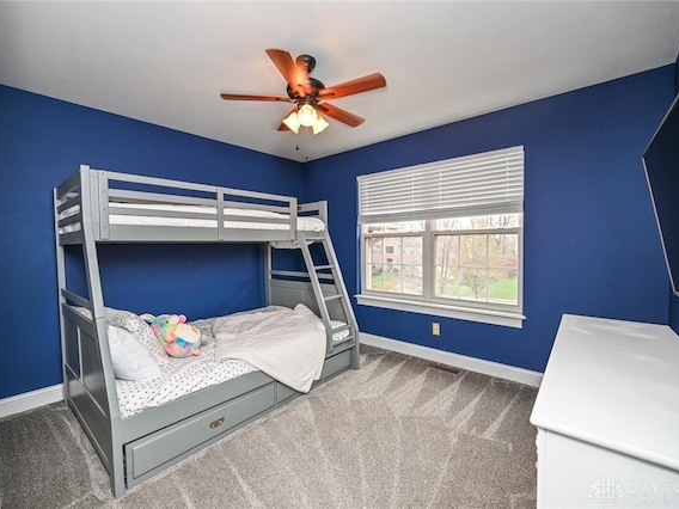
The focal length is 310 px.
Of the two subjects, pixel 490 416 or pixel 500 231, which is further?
pixel 500 231

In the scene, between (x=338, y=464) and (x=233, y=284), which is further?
(x=233, y=284)

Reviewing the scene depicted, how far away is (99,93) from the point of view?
2.33 meters

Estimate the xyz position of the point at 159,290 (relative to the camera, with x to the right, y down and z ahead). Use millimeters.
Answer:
(-1745, 355, 2991)

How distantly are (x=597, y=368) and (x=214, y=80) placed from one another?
8.90 feet

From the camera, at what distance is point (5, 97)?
2194 mm

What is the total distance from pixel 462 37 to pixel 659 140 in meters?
1.10

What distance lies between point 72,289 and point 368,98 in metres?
2.85

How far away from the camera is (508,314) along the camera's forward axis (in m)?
2.69

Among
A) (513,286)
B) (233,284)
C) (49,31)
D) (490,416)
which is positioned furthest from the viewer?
(233,284)

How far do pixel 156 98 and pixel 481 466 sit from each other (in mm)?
3354

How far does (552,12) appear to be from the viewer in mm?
1576

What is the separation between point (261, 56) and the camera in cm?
191

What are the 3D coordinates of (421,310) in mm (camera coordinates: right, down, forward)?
(854, 581, 3226)

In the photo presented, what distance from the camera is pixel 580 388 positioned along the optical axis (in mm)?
1063

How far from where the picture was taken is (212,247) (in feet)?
11.1

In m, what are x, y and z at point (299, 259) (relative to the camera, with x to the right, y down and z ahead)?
(-0.54, 0.07, 4.19)

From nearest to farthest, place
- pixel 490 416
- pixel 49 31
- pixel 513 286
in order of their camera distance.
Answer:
1. pixel 49 31
2. pixel 490 416
3. pixel 513 286

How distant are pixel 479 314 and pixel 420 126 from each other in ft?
6.25

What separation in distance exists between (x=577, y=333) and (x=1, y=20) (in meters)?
3.44

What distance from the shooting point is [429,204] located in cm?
313

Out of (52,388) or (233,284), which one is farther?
(233,284)

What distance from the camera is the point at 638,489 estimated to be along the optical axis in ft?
2.55
